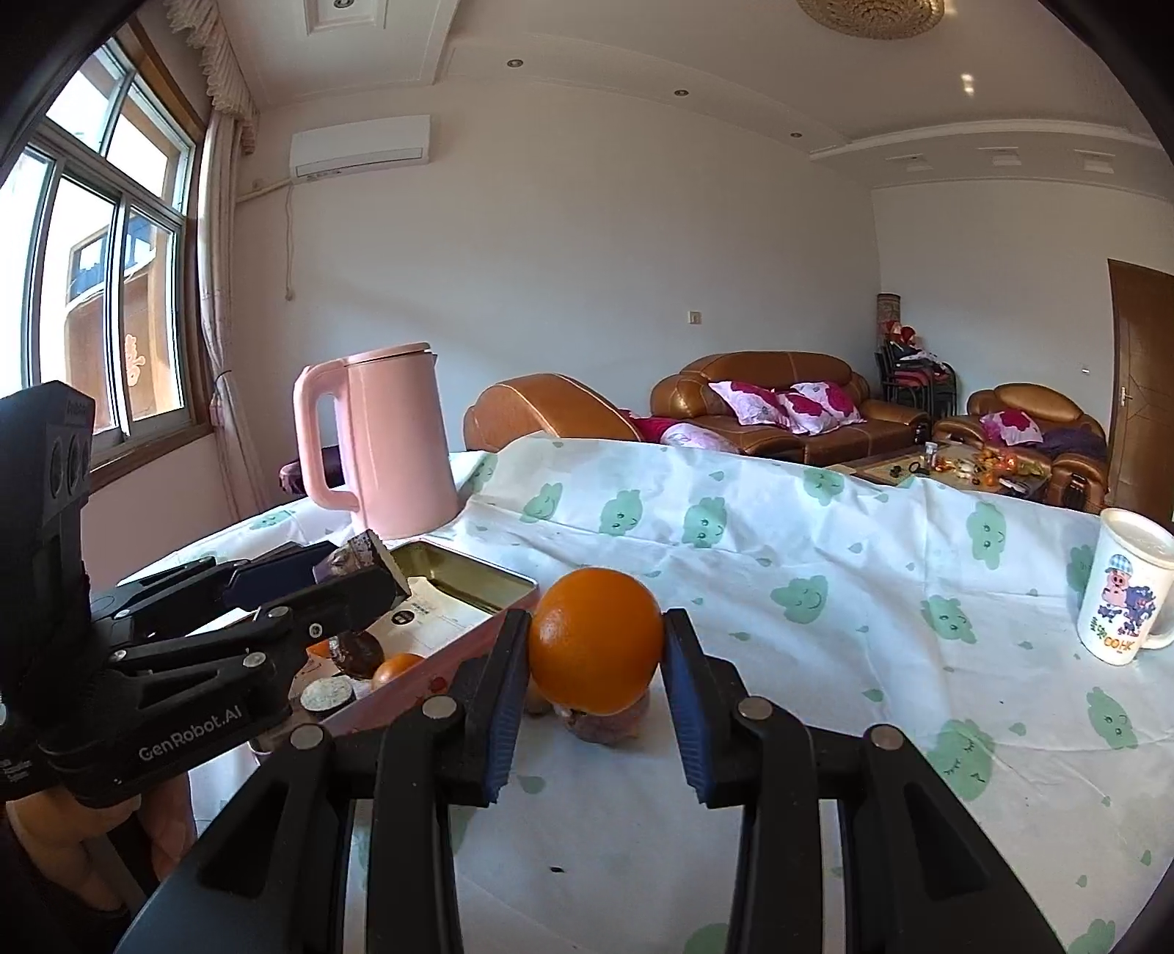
If something struck the pink kettle on its right as seen in the photo, would the pink kettle move toward the edge or the middle of the frame?

the edge

If the image were mirrored left-to-right, which side would the pink kettle be on relative to the orange seen at <596, 630>, left or right?

right

